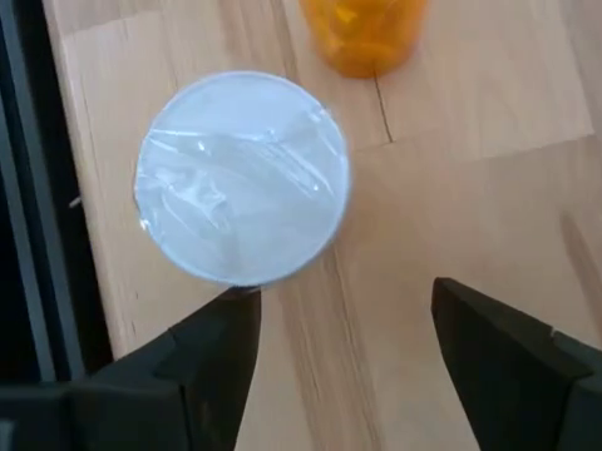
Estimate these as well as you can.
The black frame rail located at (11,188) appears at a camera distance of 0.164 m.
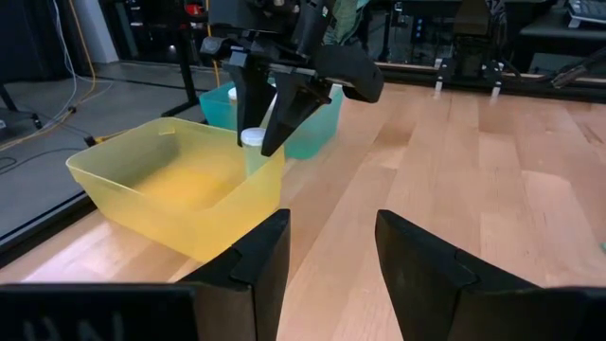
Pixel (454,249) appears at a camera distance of 0.073 m.
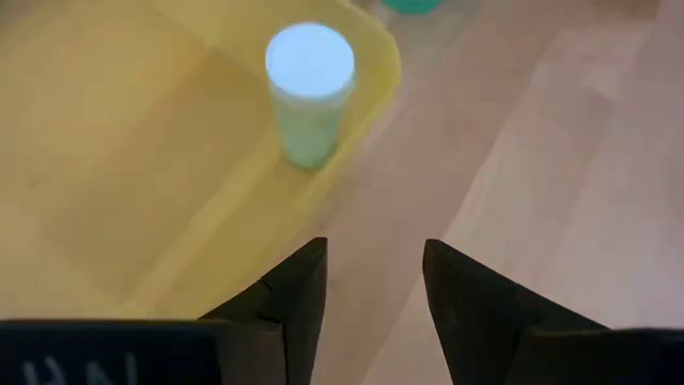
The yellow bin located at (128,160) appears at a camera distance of 0.146 m.
